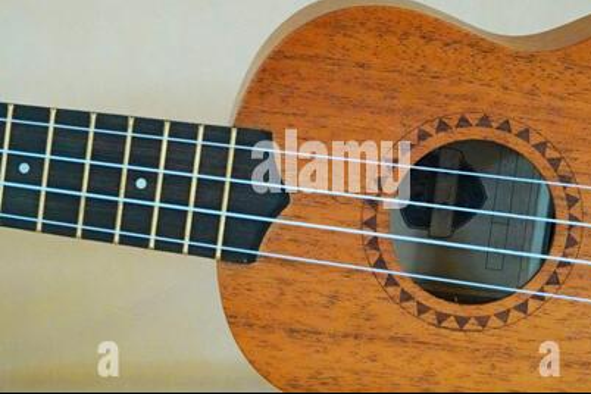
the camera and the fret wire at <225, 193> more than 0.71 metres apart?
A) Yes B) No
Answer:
B
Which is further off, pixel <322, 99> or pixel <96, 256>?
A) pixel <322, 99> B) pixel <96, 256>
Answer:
B
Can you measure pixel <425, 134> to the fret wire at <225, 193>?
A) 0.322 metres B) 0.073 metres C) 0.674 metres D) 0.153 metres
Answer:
B
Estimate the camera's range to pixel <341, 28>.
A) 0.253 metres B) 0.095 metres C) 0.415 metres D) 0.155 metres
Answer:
C
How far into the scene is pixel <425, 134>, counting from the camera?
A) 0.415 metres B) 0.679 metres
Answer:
A
